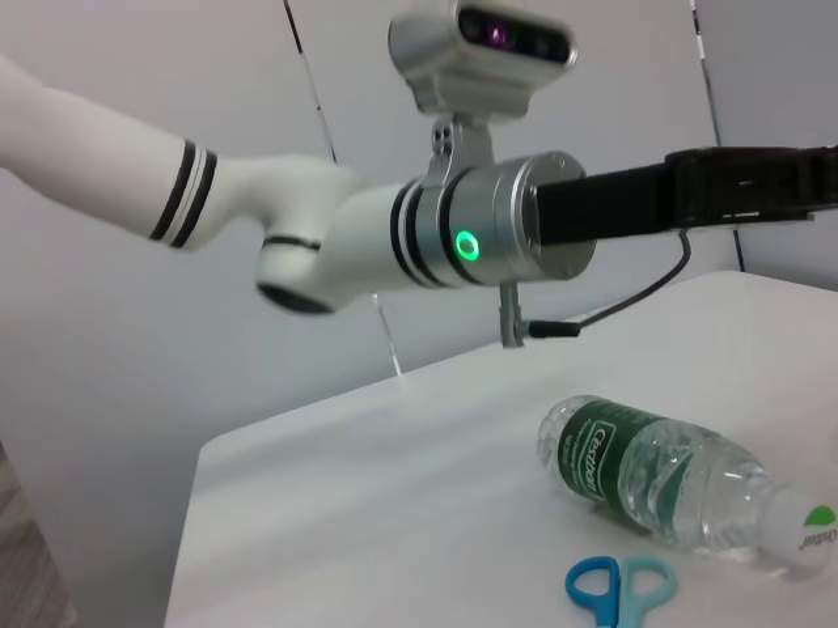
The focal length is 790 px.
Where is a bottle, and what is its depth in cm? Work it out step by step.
Pixel: (681, 478)
Endpoints: (659, 540), (713, 432)
Size in pixels = sqrt((713 - 659)^2 + (540 - 432)^2) = 121 px
Actual size: about 6.4 cm
Distance from the camera = focal length * actual size / size in pixels = 790 * 6.4 / 121 = 41.8 cm
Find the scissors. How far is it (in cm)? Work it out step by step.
Pixel: (616, 590)
Endpoints: (567, 593), (676, 590)
Size in pixels = sqrt((676 - 567)^2 + (593 - 590)^2) = 109 px
Actual size: about 5.1 cm
Distance from the camera = focal length * actual size / size in pixels = 790 * 5.1 / 109 = 37.0 cm
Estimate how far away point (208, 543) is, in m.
0.570
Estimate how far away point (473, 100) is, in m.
0.384
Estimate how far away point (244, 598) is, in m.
0.484
